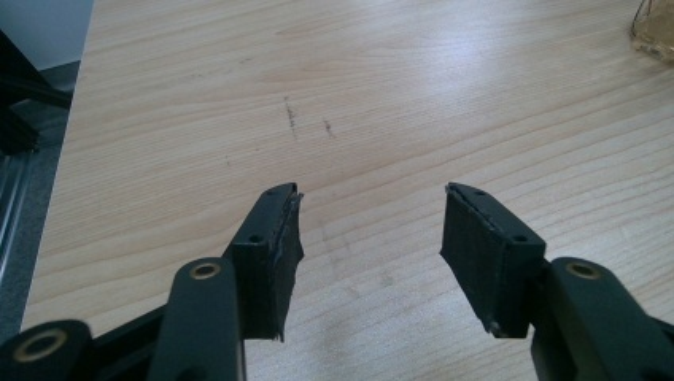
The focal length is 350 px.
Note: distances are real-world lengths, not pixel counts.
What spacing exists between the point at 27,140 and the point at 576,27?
58.06 inches

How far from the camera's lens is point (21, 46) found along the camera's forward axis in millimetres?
1081

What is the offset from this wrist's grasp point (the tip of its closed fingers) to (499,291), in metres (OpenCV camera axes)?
(0.025, 0.015, -0.038)

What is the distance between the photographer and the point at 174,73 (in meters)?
0.262

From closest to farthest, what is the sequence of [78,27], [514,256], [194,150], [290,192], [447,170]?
[514,256], [290,192], [447,170], [194,150], [78,27]

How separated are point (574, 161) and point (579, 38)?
115 mm

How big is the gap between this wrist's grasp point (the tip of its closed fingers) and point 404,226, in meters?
0.063

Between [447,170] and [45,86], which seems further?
[45,86]

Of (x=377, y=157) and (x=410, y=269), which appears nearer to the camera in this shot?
(x=410, y=269)

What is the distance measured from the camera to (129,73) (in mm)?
267

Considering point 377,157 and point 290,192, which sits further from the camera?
point 377,157

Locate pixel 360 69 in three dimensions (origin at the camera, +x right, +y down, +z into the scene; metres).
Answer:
(0.017, -0.085, 0.242)

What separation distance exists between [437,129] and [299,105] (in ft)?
0.294

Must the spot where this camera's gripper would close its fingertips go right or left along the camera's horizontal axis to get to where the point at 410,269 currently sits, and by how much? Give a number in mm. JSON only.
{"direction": "right", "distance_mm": 24}

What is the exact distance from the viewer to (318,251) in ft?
0.547

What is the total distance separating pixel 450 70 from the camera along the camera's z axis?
232mm

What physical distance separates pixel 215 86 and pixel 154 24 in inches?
4.78

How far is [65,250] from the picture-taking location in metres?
0.181

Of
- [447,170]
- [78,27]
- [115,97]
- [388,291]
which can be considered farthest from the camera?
[78,27]

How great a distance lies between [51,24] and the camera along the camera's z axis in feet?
3.507

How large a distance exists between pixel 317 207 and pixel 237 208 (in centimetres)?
4.3

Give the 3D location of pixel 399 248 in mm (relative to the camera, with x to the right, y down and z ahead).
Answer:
(30, 28, 164)

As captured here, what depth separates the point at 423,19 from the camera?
0.269 m

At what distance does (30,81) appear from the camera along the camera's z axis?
3.428 ft

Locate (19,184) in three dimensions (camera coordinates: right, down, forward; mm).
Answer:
(-999, -15, 1079)

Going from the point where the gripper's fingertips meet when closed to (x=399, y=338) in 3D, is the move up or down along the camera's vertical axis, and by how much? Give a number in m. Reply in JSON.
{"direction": "down", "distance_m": 0.055}
